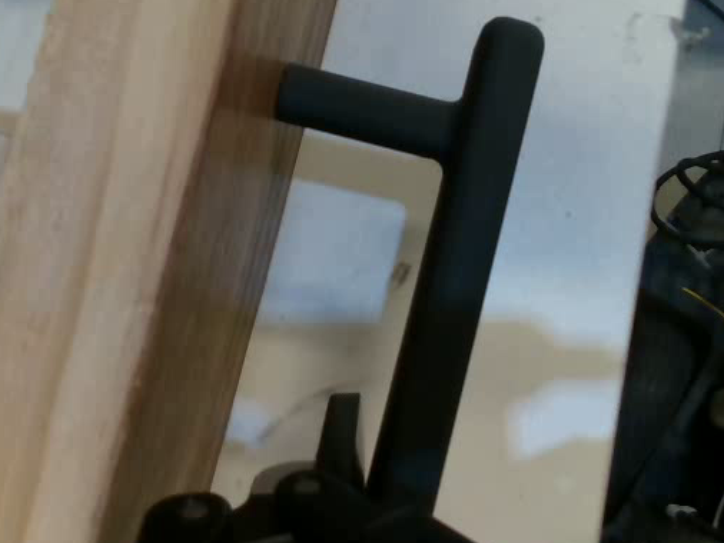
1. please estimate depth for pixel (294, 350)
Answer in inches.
10 in
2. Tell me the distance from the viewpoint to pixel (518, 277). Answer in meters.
0.25 m
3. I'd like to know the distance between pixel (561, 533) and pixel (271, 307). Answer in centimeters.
11 cm
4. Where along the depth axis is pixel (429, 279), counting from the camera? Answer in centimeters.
16 cm
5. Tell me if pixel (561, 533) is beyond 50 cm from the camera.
No
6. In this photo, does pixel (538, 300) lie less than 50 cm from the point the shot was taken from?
Yes
